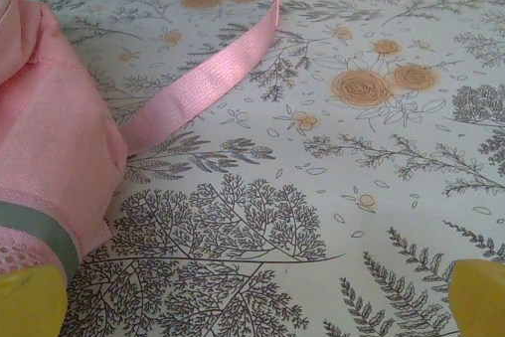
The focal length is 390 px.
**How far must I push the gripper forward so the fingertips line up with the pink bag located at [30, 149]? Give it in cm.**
6.3 cm

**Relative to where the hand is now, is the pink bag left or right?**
left

